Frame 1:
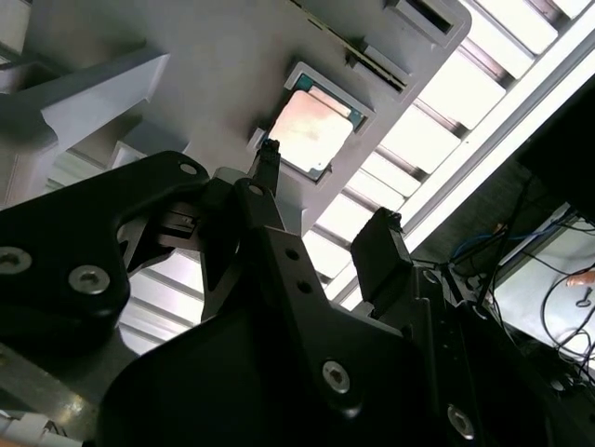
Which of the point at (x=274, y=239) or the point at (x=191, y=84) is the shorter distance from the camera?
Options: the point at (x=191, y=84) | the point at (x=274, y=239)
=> the point at (x=274, y=239)
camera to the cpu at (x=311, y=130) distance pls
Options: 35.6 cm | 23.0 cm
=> 23.0 cm
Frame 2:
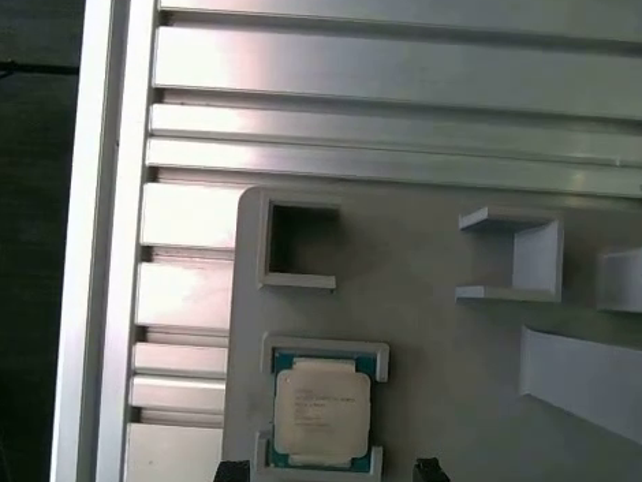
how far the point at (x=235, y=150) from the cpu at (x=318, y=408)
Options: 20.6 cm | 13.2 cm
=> 13.2 cm
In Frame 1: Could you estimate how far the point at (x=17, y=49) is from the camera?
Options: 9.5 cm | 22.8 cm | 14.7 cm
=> 22.8 cm
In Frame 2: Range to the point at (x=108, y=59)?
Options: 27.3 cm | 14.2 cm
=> 27.3 cm
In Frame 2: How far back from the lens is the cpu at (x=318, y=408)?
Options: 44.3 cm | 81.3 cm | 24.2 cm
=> 24.2 cm
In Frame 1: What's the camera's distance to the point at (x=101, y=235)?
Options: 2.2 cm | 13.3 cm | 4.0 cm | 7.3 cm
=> 7.3 cm
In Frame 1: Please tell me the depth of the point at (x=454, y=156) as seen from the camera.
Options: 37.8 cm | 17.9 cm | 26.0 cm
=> 26.0 cm
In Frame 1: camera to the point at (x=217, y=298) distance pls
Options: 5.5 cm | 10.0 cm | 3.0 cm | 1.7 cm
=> 10.0 cm
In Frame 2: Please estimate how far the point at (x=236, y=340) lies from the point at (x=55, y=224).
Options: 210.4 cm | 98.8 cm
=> 98.8 cm
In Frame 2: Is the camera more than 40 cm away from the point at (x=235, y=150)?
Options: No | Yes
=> No
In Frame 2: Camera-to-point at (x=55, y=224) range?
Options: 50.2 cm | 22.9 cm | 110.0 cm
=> 110.0 cm
